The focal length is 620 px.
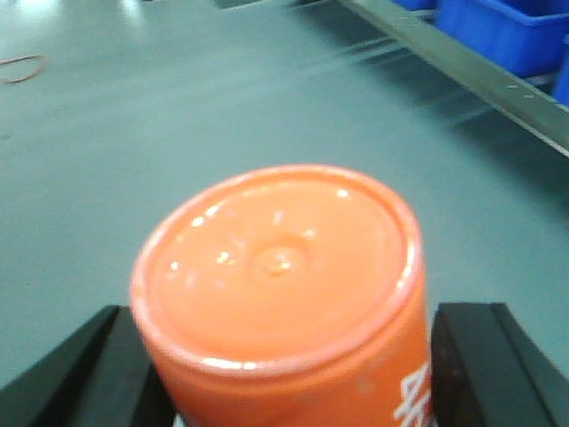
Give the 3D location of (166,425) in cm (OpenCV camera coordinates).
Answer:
(-2.2, 3.9, 12.0)

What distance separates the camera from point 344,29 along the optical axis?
2388 millimetres

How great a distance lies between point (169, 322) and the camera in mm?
102

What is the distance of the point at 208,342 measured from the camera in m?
0.098

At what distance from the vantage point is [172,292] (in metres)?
0.107

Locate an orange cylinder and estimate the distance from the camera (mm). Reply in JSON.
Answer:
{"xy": [272, 258], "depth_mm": 110}

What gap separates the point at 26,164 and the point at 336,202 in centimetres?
188.8

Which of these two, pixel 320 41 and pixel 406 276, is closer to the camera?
pixel 406 276

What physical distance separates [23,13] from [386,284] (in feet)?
9.034

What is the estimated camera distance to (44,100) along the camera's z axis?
2.062 m

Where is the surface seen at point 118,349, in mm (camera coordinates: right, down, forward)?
(-29, 24, 113)

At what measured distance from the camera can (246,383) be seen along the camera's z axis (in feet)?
0.308

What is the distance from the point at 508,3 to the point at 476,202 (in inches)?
23.52

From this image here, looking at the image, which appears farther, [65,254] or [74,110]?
[74,110]

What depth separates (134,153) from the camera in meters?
1.861

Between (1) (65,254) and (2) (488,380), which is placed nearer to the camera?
(2) (488,380)

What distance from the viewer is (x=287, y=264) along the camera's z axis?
0.355 feet

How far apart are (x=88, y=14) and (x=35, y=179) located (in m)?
0.996
